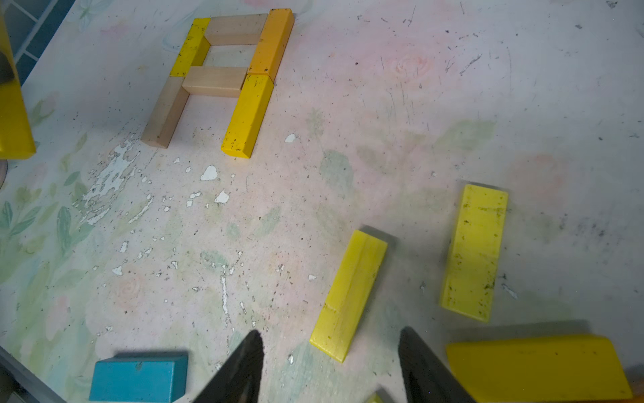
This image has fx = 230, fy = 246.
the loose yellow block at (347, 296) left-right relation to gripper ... Right.
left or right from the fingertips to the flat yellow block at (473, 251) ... Right.
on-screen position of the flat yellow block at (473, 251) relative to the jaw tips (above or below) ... Above.
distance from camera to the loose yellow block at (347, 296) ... 176 millimetres.
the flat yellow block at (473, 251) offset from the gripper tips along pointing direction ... 73 millimetres.
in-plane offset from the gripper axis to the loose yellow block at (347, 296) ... 17 millimetres right, then 48 millimetres down.
